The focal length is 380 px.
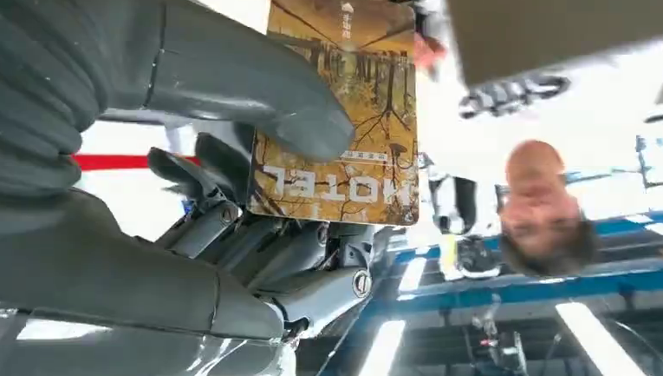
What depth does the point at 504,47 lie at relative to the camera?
0.834 feet

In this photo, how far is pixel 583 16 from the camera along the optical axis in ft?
0.782

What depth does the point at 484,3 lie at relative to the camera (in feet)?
0.863

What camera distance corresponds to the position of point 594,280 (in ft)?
11.416

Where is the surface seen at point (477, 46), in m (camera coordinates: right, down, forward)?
(0.102, -0.099, 0.262)

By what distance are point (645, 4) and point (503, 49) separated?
82 millimetres

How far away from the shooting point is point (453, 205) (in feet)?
5.845

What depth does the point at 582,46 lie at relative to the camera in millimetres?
236

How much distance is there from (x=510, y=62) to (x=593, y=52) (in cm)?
4.8

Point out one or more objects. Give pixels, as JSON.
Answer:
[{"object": "hotel card", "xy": [344, 108]}]

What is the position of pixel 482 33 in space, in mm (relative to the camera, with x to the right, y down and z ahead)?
(106, -108, 262)

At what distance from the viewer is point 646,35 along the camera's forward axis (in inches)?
8.84

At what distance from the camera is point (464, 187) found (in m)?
1.780
